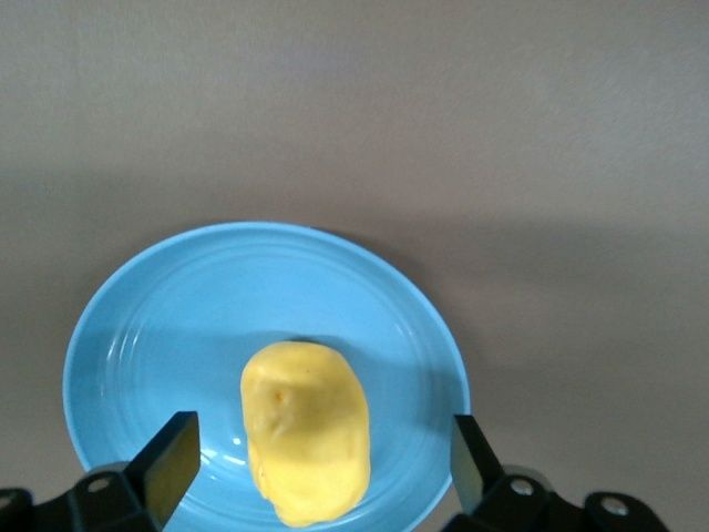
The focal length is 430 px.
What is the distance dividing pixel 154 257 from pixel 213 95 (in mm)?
78

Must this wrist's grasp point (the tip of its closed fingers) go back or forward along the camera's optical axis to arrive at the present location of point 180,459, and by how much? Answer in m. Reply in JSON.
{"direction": "back", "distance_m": 0.030}

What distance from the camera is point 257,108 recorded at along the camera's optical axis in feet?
0.642

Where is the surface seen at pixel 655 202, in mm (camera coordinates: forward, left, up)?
(206, -145, 32)

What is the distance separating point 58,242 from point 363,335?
0.159 metres

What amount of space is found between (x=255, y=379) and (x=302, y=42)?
155 mm

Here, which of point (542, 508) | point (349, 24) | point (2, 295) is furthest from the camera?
point (2, 295)

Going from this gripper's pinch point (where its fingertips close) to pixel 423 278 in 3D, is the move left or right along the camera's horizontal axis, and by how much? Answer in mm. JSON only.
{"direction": "right", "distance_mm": 44}

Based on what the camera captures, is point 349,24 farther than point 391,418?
No

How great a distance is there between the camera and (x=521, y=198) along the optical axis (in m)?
0.206

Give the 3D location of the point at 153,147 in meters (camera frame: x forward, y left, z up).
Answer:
(0.200, 0.096, 0.056)

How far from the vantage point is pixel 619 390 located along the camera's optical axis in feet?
0.759

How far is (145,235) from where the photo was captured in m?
0.210

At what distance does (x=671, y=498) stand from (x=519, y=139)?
227mm

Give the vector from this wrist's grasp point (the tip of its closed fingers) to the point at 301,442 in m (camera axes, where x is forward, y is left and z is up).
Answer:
(0.029, 0.014, -0.019)

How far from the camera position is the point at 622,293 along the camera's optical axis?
218mm

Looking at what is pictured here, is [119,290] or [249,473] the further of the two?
[249,473]

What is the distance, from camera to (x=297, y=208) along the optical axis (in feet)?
0.681

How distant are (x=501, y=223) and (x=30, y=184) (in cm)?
22.8

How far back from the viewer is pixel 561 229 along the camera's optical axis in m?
0.210

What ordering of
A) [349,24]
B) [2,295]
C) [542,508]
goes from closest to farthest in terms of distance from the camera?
[542,508], [349,24], [2,295]

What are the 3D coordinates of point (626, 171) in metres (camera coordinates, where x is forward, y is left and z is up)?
(0.203, -0.128, 0.046)

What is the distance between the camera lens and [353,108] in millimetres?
196

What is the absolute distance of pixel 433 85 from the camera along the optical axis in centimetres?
19.3

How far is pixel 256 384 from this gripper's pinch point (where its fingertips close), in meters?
0.053

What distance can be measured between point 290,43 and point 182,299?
131mm

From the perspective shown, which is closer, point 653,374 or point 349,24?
point 349,24
